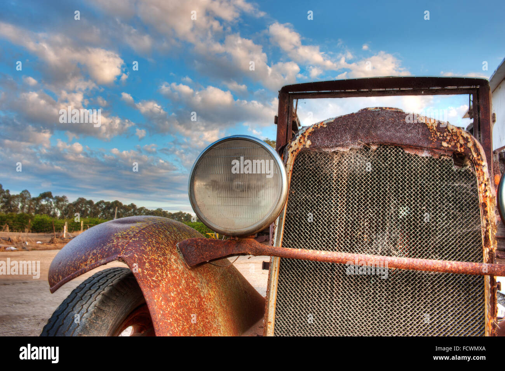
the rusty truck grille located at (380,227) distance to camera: 100.6 cm
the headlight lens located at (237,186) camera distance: 92.1 cm
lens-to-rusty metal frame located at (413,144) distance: 102.7 cm
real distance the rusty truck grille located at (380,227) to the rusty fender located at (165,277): 57.3 cm
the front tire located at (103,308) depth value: 95.6 cm
